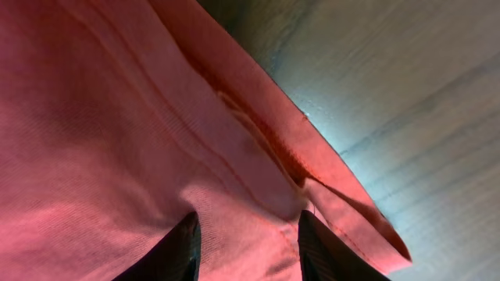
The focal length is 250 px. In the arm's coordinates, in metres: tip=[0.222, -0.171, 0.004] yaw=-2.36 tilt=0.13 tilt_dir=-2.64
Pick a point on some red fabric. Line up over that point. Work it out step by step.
Red fabric: pixel (130, 151)
Where the gripper would land: (244, 213)
Error right in the picture ≈ -0.040 m
Error up in the picture ≈ 0.030 m
Picture right, in the arm's axes = (cos(yaw), sin(yaw)) = (cos(-2.36), sin(-2.36)) = (-0.710, -0.704)
Picture up, in the arm's axes = (-sin(yaw), cos(yaw)) = (0.704, -0.710)
Move = error right × picture right + error up × picture up = -0.040 × (-0.710, -0.704) + 0.030 × (0.704, -0.710) = (0.050, 0.007) m
Goal = tip + move = (0.222, -0.171) + (0.050, 0.007) = (0.272, -0.164) m
Distance to move = √(0.050² + 0.007²) = 0.050 m
Lined up to begin with (within 0.02 m)? 0.050 ≥ 0.02, so no
